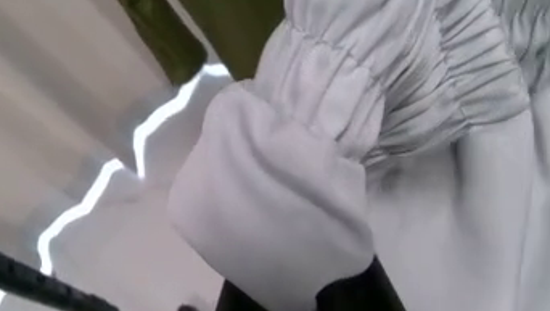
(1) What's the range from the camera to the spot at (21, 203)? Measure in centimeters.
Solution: approximately 140.0 centimeters
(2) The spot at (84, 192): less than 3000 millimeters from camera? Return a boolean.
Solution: true
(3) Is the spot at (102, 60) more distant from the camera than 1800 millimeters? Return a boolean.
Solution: false
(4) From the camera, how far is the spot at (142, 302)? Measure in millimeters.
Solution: approximately 1311 millimeters
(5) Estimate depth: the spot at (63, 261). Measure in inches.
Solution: approximately 57.2 inches
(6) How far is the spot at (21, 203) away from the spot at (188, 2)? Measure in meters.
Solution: approximately 0.944 meters
